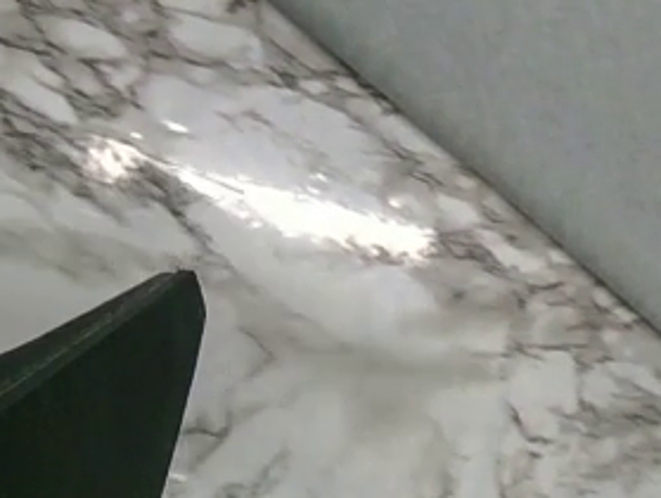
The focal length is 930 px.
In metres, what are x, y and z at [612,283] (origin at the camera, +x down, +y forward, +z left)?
(0.016, 0.415, -0.129)

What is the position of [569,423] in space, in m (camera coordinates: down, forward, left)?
(0.079, 0.415, -0.108)

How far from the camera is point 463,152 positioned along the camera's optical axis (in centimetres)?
36.8

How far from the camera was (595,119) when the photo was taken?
0.404 m

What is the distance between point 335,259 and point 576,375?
138mm

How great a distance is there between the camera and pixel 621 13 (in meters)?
0.409

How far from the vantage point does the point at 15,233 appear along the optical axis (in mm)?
297

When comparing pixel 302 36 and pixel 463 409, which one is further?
pixel 463 409

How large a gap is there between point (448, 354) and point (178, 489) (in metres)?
0.115

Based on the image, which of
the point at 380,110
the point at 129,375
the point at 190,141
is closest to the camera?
the point at 129,375

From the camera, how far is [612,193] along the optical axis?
1.354ft

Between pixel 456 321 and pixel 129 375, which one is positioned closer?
pixel 129 375

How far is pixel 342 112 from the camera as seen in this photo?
1.136 ft

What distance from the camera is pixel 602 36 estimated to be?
40.4 centimetres

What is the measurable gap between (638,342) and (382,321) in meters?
0.147

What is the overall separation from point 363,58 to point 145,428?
0.753 feet

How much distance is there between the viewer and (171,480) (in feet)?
1.072

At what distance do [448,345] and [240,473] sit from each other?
0.096 metres

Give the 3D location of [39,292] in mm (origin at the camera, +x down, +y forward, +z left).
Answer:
(13, 302, 86)

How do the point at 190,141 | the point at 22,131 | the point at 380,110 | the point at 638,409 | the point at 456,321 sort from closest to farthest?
the point at 22,131 < the point at 190,141 < the point at 380,110 < the point at 456,321 < the point at 638,409

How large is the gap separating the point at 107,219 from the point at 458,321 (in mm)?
146

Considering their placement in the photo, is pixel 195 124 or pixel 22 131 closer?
pixel 22 131

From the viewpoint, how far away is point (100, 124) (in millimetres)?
305
